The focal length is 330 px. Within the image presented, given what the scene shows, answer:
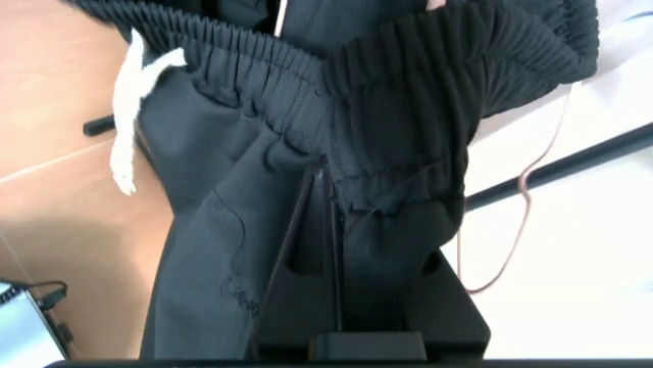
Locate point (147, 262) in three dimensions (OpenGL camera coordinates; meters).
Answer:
(-0.532, -0.230, -0.987)

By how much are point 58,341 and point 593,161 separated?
96.0 cm

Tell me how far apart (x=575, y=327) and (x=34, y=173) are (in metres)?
1.429

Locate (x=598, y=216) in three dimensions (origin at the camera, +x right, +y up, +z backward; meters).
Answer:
(0.481, -0.053, -0.571)

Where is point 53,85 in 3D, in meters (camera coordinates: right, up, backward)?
(-0.846, 0.314, -1.015)

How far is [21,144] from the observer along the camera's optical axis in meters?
0.931

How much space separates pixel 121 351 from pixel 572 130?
3.793 feet

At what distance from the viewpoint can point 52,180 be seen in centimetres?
94.1

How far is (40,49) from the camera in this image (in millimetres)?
1030

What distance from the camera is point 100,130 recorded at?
103.5cm

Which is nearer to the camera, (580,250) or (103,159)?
(580,250)

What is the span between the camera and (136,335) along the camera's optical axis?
911mm

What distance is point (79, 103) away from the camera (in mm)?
1035

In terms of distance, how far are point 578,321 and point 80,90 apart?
1501mm

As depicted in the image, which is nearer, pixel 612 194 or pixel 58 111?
pixel 612 194

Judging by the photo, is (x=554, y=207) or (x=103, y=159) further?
(x=103, y=159)

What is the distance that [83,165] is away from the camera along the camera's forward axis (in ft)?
3.247

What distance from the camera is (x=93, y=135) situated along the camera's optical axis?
1029mm

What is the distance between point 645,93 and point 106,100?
4.360 ft

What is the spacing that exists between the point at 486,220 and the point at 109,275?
102.1 centimetres

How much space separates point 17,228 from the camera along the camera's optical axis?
2.856 feet
